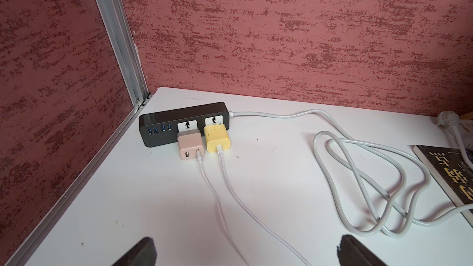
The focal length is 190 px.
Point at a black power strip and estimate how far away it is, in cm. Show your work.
Location: (161, 125)
Edges: (139, 131), (229, 117)
Apparent size = √((229 − 139)² + (131 − 117)²) = 91 px
Physical size ≈ 15.6 cm
Depth = focal length × physical size / apparent size = 190 × 15.6 / 91 = 32.6 cm
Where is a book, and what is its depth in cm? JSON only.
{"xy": [461, 176], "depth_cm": 33.9}
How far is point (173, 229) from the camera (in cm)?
25.2
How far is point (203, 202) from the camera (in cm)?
28.1
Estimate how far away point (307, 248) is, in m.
0.248
